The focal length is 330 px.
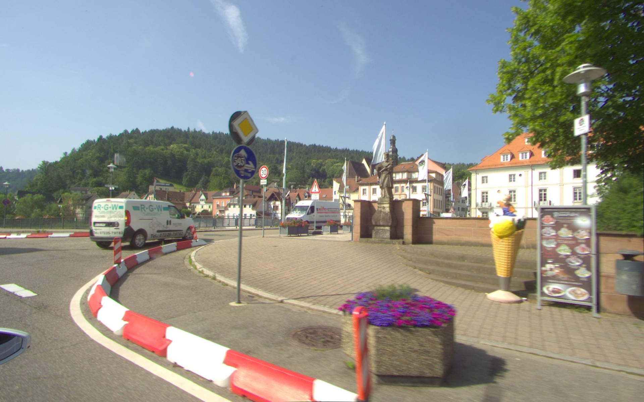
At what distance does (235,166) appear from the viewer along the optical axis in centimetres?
546

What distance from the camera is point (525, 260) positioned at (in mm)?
7452

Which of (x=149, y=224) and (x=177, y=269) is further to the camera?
(x=149, y=224)

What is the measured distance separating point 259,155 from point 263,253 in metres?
5.46

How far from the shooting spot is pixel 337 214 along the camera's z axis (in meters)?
32.7

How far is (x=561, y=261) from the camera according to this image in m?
5.66

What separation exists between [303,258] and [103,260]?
5.78m

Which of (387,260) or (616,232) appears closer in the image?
(616,232)

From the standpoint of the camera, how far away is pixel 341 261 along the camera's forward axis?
936 centimetres

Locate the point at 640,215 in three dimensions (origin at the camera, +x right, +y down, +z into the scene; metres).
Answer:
(5.18, 0.13, 5.37)

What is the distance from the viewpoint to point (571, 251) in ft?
18.4

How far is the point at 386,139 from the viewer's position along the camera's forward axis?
27.4 metres

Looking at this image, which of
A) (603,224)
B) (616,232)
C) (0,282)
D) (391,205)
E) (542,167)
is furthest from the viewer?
(542,167)

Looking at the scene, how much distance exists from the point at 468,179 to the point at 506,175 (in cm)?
649

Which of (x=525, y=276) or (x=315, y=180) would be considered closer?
(x=525, y=276)

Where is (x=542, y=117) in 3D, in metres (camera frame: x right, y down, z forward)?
(4.84, -1.90, 7.24)

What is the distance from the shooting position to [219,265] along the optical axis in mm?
8738

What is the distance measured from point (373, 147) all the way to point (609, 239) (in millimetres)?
22981

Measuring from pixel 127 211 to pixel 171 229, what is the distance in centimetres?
248

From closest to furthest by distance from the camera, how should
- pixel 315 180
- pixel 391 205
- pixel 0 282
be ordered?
pixel 0 282
pixel 391 205
pixel 315 180

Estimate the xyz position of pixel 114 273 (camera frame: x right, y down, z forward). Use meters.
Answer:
(-4.46, 1.38, 7.07)

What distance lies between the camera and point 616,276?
17.4 ft

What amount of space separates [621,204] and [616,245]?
3.24 ft
